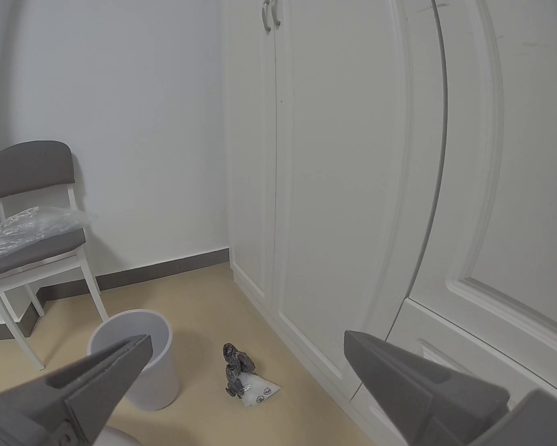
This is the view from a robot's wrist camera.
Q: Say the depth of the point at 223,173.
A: 109 centimetres
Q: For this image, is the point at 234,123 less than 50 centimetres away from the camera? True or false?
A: False
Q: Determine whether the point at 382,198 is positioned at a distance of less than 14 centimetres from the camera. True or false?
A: False
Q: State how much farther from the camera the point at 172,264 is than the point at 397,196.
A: 75 centimetres
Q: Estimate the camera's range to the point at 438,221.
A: 26 centimetres
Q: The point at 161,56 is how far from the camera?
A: 73 centimetres
